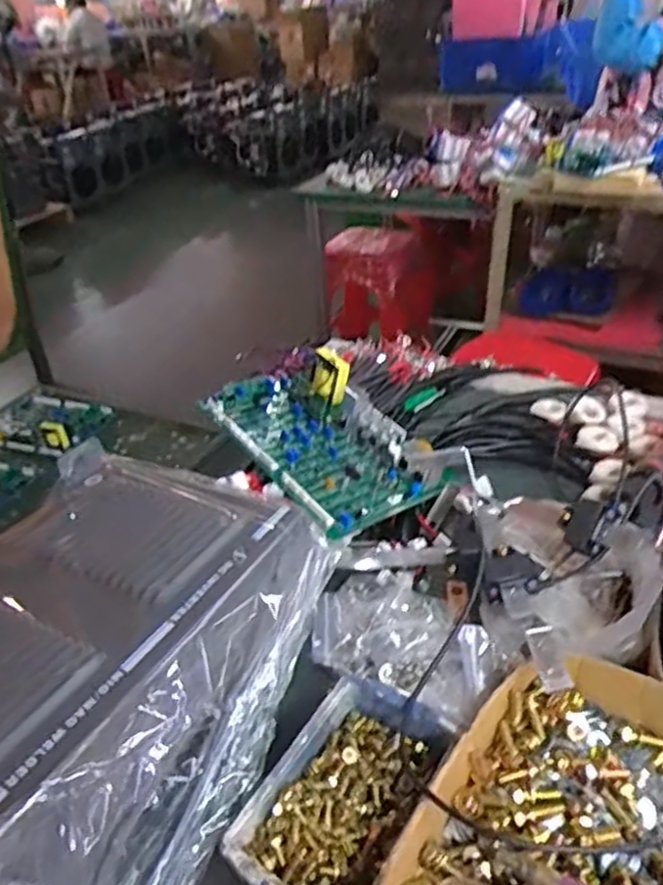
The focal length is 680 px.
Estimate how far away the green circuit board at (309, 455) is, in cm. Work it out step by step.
Opposite edges: (256, 374), (379, 522)
Real span ≈ 19.9 cm
Span in the image = sqrt((379 - 256)^2 + (522 - 374)^2) = 192 px
Distance = focal length * real span / span in the image = 680 * 19.9 / 192 = 70.5 cm
